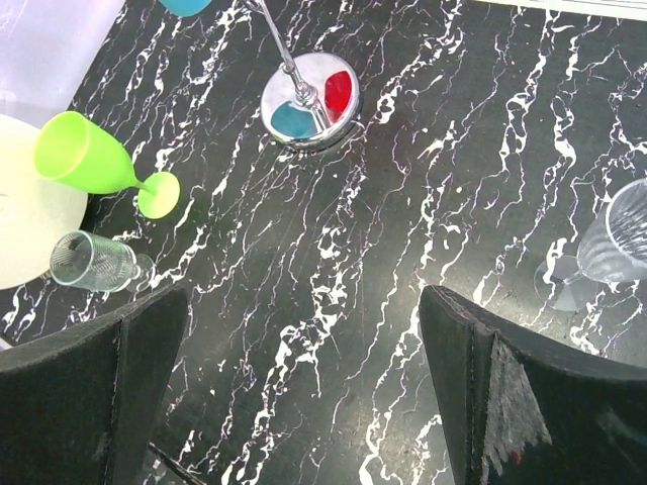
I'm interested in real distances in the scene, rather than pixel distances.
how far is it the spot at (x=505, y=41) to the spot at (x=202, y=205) About 17.9 in
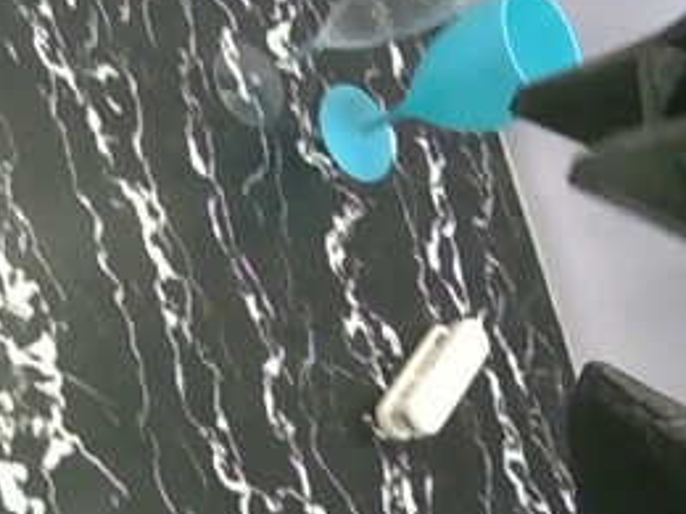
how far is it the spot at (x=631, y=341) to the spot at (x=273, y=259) About 15.0 in
